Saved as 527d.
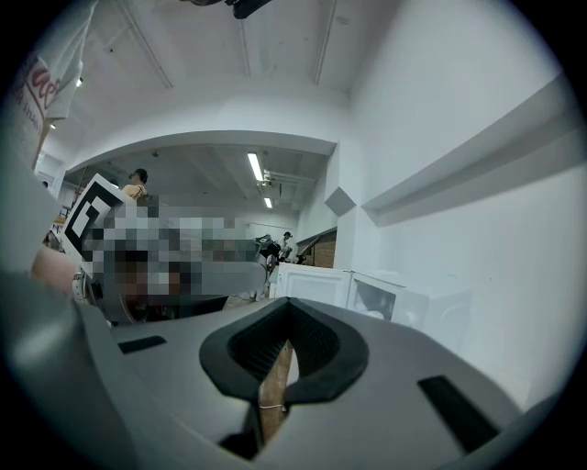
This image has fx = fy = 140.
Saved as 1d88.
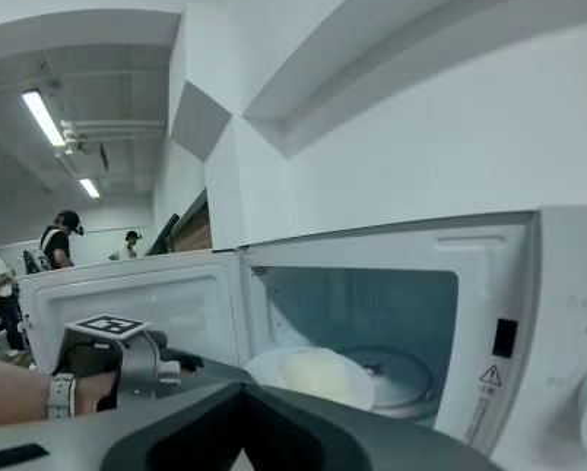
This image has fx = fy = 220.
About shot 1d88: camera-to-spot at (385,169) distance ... 0.5 meters
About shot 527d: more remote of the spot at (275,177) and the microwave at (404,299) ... the spot at (275,177)
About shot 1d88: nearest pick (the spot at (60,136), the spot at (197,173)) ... the spot at (197,173)
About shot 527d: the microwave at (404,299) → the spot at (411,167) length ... 0.6 meters
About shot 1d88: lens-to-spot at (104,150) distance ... 3.0 meters
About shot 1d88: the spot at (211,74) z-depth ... 0.7 meters
